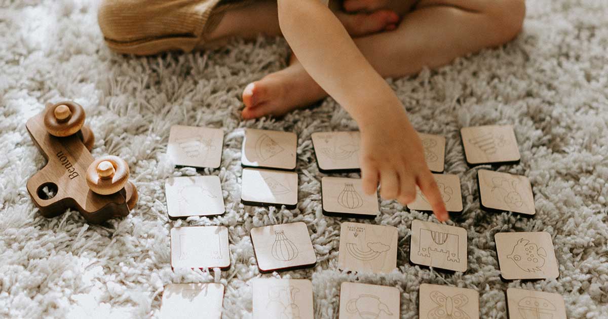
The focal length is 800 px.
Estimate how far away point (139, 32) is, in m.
0.914
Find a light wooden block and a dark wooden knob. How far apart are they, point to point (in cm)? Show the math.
Light wooden block: pixel (282, 247), depth ≈ 79.8 cm
Dark wooden knob: pixel (107, 175), depth ≈ 76.1 cm
Gap in the image plane ≈ 18.1 cm
Depth gap = 79.8 − 76.1 = 3.7 cm
Total distance = √(gap in the image plane² + depth gap²) = √(18.1² + 3.7²) = 18.5 cm
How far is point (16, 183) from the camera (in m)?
0.819
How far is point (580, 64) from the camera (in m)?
0.984
